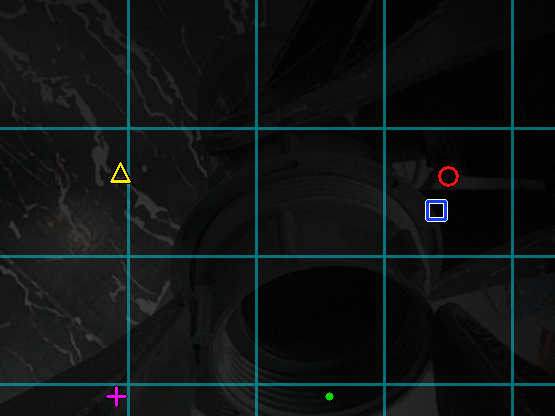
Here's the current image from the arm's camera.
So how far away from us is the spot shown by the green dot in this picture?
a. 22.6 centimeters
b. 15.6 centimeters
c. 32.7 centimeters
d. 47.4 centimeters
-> b. 15.6 centimeters
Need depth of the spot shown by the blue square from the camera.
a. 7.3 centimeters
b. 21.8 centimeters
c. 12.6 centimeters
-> b. 21.8 centimeters
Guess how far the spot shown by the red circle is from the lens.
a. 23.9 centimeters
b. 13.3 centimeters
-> a. 23.9 centimeters
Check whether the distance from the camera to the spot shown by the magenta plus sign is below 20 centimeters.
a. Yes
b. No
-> a. Yes
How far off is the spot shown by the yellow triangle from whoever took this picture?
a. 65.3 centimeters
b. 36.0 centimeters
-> b. 36.0 centimeters
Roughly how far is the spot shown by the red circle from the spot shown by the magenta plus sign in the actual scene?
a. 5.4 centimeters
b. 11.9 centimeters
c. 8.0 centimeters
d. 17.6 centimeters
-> d. 17.6 centimeters
